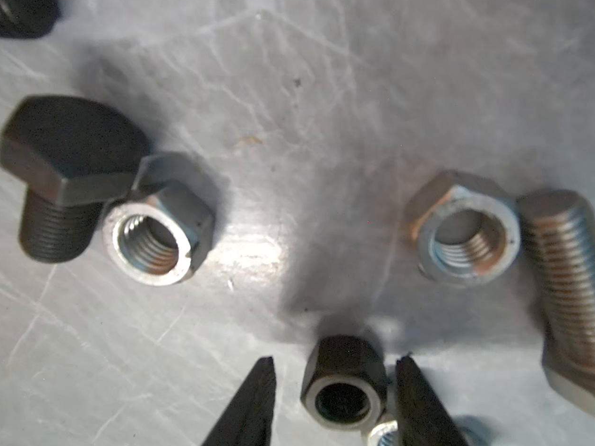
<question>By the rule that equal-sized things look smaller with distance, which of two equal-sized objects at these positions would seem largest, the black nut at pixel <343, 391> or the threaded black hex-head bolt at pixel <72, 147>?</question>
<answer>the threaded black hex-head bolt</answer>
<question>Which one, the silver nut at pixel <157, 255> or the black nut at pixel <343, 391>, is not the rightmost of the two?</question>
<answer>the silver nut</answer>
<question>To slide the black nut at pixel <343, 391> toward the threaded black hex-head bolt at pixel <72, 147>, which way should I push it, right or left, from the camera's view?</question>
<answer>left</answer>
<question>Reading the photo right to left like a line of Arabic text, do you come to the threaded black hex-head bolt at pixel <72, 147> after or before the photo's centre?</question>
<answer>after</answer>
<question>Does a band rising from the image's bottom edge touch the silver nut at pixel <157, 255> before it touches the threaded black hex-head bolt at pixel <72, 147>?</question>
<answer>yes</answer>
